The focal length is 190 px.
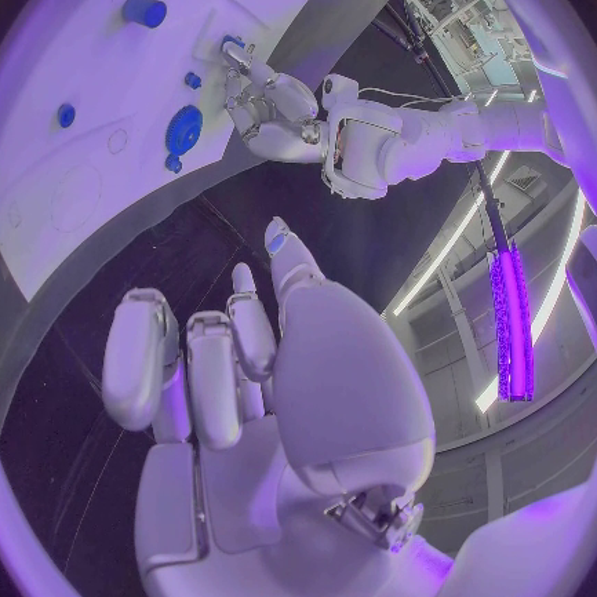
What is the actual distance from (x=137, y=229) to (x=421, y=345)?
327.1 cm

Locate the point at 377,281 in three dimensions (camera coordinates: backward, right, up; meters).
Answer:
(-1.238, 0.551, 0.094)

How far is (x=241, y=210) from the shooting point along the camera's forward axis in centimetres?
100.6

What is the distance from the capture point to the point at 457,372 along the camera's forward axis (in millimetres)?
2050

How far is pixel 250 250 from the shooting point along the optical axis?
1.035 metres

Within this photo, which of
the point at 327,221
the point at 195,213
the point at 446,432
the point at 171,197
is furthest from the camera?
the point at 446,432

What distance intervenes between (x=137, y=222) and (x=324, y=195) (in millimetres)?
972

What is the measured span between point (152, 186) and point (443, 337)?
3.209 m

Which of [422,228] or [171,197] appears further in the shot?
[422,228]

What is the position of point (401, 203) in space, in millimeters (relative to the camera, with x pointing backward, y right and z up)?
(-1032, 663, 490)

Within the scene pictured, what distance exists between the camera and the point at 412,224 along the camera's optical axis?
108.3cm

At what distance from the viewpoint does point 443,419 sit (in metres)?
1.894

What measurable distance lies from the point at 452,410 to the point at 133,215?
3.177 m

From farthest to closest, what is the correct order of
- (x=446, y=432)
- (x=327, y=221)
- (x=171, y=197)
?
(x=446, y=432)
(x=327, y=221)
(x=171, y=197)

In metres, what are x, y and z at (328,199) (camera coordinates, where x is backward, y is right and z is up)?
(-1.022, 0.178, 0.464)

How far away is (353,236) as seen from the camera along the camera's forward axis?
3.667 ft

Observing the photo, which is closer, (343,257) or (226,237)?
(226,237)

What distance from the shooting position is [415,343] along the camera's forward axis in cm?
263.0

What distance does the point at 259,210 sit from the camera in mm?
1026

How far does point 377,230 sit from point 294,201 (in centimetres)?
54.0

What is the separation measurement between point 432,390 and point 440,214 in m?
2.229

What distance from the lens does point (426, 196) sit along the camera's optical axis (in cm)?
100.6

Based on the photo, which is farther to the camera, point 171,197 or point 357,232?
point 357,232
